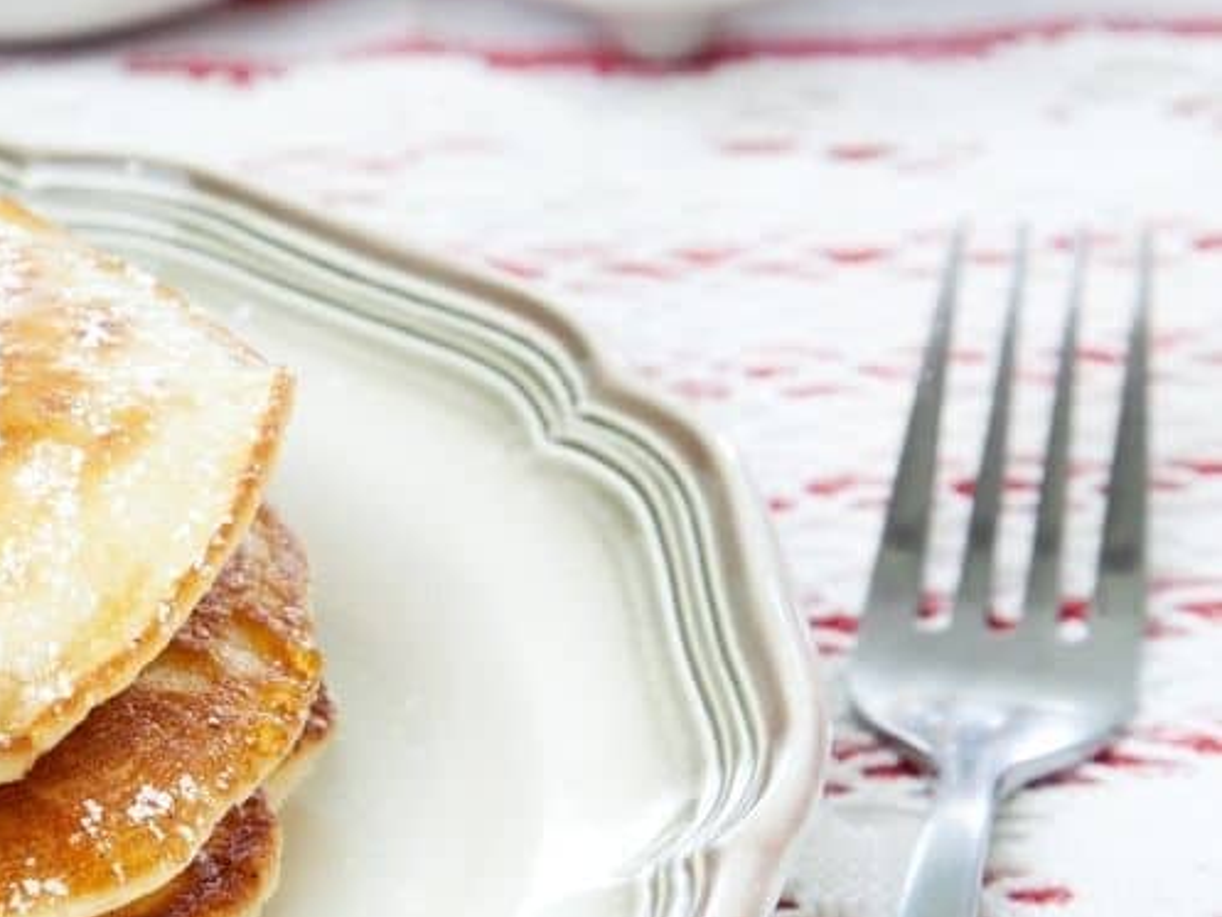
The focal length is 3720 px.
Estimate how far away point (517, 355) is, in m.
0.302
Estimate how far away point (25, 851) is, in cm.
23.5
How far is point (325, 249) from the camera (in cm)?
31.5
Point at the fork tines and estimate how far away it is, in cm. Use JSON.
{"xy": [989, 478], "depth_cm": 30.8}
